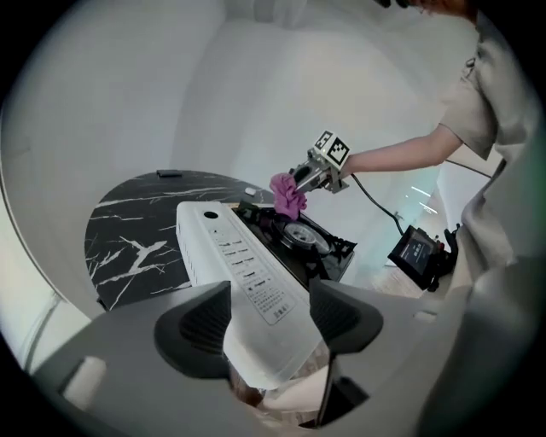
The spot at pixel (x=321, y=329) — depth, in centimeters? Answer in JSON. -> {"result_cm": 6.8}
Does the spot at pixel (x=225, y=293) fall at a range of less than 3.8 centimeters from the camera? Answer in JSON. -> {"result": false}
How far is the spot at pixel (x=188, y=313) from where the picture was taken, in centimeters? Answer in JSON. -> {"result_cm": 4.3}
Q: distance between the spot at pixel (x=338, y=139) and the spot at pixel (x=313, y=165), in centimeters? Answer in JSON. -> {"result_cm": 9.3}
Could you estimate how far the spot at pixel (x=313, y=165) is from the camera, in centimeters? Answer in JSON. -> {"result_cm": 32.8}
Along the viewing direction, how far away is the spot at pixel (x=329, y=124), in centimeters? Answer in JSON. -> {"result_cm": 86.9}
